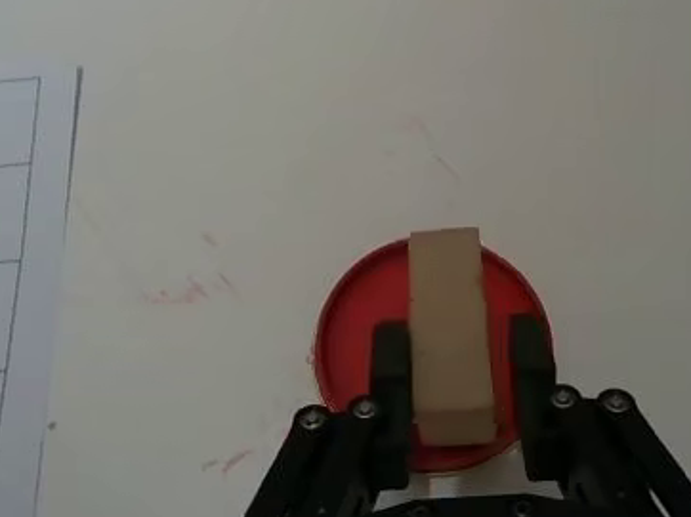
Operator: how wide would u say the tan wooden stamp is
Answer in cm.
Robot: about 1.8 cm
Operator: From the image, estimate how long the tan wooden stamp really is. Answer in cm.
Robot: about 5.0 cm
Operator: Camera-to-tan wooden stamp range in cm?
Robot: about 17.2 cm
